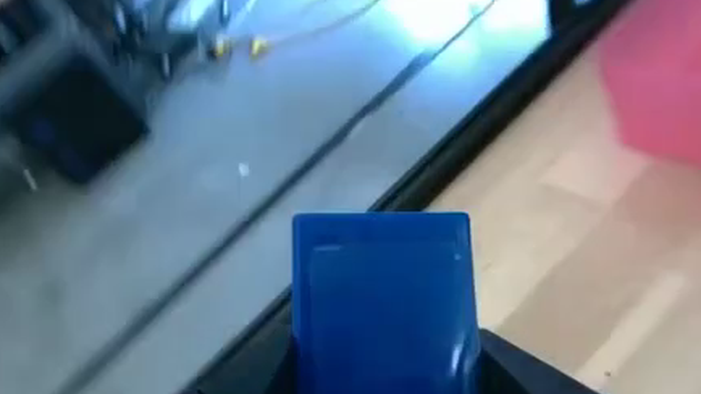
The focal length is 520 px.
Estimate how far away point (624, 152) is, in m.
0.323
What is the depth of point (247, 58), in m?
2.669
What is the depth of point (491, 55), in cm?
181.7
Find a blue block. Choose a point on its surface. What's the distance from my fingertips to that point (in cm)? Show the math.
Where the fingertips would meet: at (379, 350), depth ≈ 11.0 cm
Blue block: at (383, 367), depth ≈ 9.2 cm
Forward = object depth - fingertip depth = 9.2 - 11.0 = -1.8 cm
Right of the fingertips ≈ -0.1 cm
Down from the fingertips ≈ 0.0 cm
Total distance = √(forward² + right² + down²) = √((-1.8)² + (-0.1)² + 0.0²) = 1.8 cm
